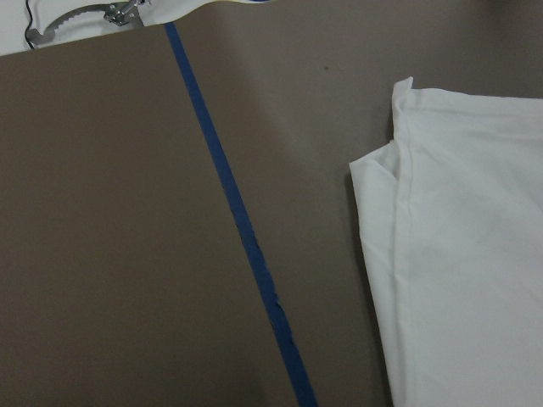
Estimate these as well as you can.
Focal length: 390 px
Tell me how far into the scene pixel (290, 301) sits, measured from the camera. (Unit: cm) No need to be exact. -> 24 centimetres.
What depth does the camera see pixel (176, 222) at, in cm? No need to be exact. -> The depth is 27 centimetres.
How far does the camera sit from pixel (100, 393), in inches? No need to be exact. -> Looks like 8 inches.
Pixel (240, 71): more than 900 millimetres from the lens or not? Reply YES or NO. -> NO.
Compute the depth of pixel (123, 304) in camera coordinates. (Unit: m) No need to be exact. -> Somewhere near 0.24 metres.
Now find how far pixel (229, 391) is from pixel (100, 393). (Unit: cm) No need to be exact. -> Just about 7 centimetres.
